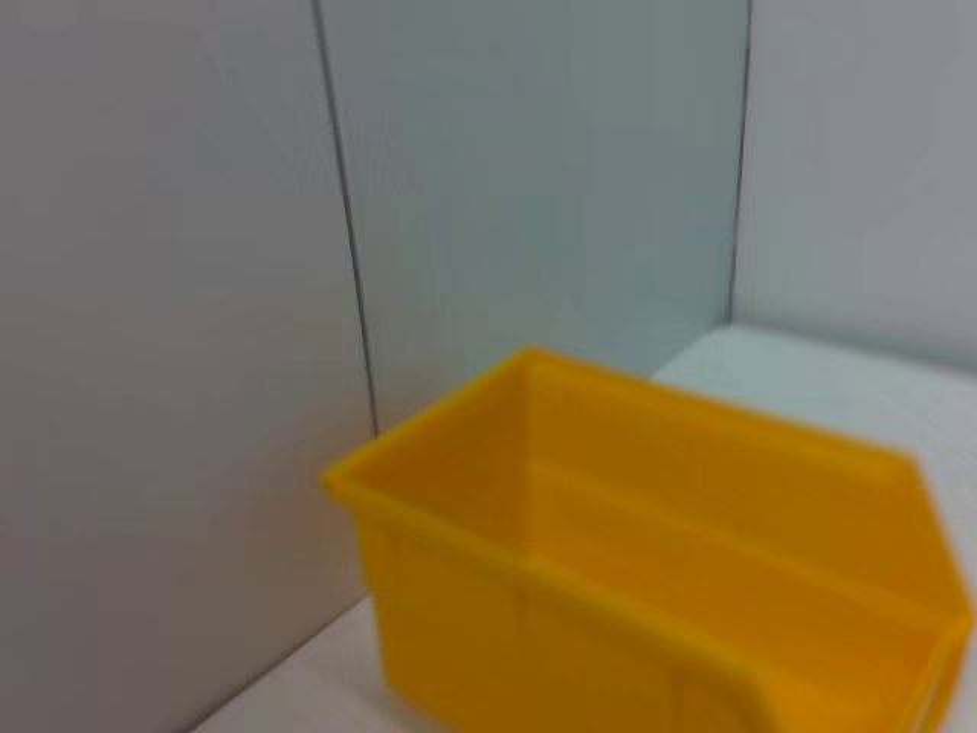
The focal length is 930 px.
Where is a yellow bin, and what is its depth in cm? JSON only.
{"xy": [602, 550], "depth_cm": 47.2}
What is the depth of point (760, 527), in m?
0.407
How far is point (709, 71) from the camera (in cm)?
66.1
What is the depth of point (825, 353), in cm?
71.9
